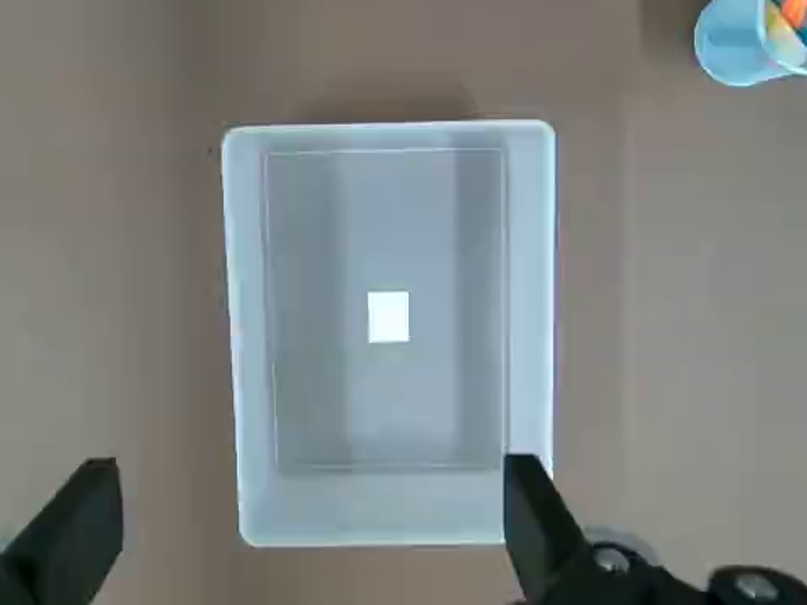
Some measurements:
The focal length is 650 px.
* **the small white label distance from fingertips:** 423 mm
